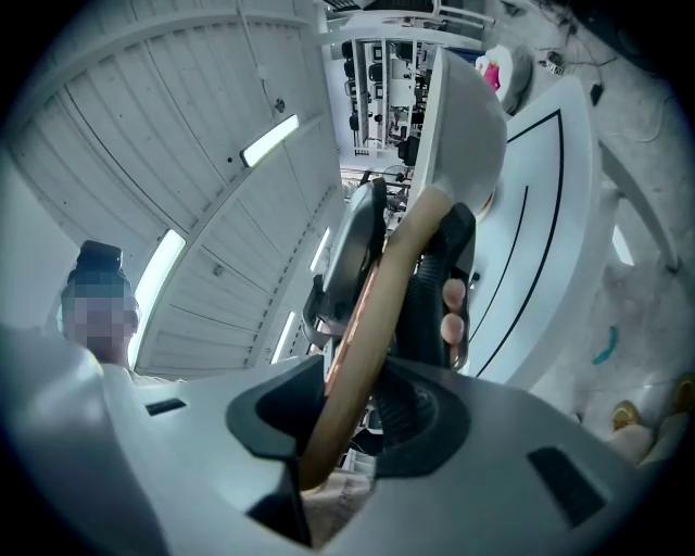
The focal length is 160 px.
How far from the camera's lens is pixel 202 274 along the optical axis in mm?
1520

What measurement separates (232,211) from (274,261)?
47.80 inches

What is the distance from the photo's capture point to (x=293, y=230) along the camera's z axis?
3158 mm

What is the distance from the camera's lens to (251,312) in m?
2.50

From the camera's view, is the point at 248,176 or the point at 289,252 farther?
the point at 289,252

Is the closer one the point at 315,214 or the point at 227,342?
the point at 227,342

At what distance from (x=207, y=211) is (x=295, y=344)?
3520 millimetres

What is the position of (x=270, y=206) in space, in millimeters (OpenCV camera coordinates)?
(-1222, -1124, 2351)

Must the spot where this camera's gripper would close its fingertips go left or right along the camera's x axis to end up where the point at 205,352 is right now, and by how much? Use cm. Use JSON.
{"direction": "left", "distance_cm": 188.7}

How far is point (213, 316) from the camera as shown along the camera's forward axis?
5.773 ft

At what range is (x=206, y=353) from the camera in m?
1.69

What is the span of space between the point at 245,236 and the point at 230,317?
120.4cm

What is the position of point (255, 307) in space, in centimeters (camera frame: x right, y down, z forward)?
(-158.0, 52.4, 257.6)

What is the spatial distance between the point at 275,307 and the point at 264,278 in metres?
0.64

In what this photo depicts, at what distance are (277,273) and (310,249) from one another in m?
0.98

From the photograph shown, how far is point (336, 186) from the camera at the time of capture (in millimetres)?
3931

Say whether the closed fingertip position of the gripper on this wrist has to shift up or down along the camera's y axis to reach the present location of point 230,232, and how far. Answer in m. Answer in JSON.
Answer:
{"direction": "up", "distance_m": 0.617}

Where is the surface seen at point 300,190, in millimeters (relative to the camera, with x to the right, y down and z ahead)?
(-937, -1718, 2949)

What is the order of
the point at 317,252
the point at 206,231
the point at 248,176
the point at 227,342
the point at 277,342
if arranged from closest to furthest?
the point at 206,231
the point at 248,176
the point at 227,342
the point at 277,342
the point at 317,252

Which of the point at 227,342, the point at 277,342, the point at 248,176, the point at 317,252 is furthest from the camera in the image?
the point at 317,252

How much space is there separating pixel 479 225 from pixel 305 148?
3449mm

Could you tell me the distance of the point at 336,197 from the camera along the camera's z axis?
3.96 m

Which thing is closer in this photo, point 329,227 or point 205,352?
point 205,352

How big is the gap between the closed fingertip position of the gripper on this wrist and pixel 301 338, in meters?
4.32

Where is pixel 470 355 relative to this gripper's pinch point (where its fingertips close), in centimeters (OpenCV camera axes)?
(25.6, 10.6, 16.1)

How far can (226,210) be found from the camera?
1423mm

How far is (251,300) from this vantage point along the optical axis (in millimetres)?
2445
